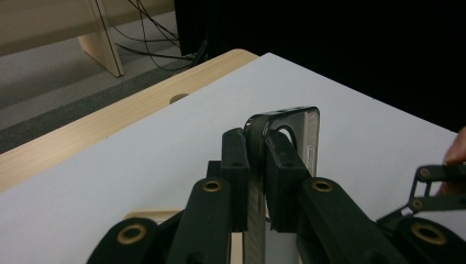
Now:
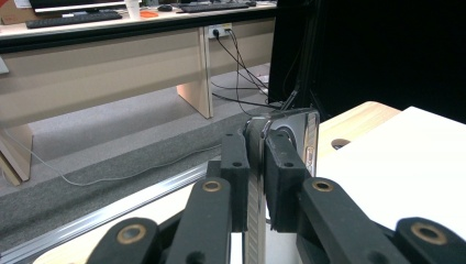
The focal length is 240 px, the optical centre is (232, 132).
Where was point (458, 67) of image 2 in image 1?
[340, 11]
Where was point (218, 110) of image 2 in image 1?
[130, 67]
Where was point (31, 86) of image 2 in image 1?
out of view
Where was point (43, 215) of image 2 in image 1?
out of view
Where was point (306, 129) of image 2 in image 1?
moved
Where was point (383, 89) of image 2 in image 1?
[283, 36]
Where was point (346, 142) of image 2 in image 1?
[188, 96]
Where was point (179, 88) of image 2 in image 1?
[83, 43]
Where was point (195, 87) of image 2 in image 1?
[96, 41]
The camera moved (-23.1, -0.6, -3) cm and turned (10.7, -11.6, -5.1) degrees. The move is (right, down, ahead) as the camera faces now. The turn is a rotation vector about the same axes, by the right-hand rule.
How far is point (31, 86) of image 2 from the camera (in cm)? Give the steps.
Match in image 1: out of view, so can't triangulate
Estimated depth: about 117.9 cm
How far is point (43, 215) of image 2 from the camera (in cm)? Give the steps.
Match in image 1: out of view, so can't triangulate
Estimated depth: about 118.3 cm
